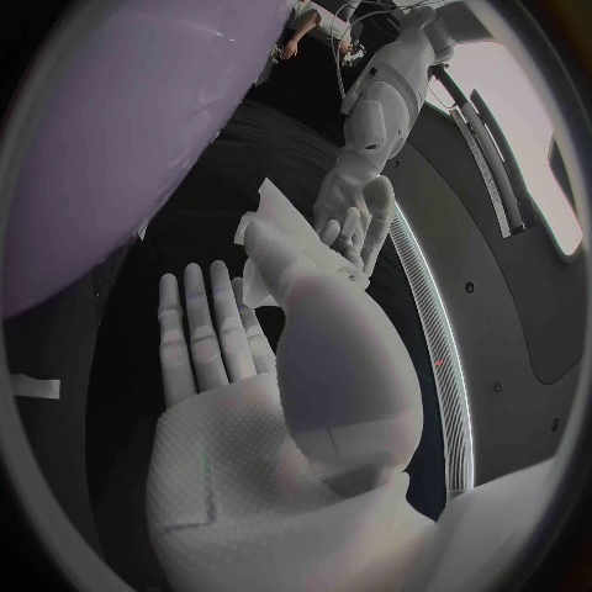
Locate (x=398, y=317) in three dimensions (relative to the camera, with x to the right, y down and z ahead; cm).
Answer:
(75.6, 12.8, 102.5)

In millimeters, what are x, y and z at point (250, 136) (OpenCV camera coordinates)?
(-323, -1016, 1079)

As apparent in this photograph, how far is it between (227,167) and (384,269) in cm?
121.7

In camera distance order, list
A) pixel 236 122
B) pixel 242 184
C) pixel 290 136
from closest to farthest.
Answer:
pixel 242 184
pixel 236 122
pixel 290 136

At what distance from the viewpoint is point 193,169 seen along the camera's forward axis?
67.4 cm

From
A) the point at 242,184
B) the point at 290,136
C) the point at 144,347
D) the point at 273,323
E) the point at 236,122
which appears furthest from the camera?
the point at 290,136

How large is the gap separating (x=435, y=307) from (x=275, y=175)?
149.9 cm

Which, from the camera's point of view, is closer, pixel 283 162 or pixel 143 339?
pixel 143 339

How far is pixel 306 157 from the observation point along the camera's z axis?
1.354m

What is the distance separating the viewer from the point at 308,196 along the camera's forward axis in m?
1.044

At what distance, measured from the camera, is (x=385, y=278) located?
1133 millimetres

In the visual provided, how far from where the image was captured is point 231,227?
2.113ft

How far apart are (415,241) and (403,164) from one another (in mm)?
767

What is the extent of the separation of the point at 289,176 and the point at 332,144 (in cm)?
166.9

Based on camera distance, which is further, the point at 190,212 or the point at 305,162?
the point at 305,162

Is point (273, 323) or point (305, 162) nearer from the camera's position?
point (273, 323)

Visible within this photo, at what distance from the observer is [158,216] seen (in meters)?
0.503

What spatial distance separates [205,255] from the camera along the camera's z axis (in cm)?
54.4

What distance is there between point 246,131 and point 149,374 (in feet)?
4.777

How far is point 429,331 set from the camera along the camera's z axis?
111.9 centimetres

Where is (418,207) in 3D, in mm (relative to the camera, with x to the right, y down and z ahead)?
(1246, -684, 1266)

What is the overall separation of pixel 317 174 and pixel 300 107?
4.594ft

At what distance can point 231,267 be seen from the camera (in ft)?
1.887
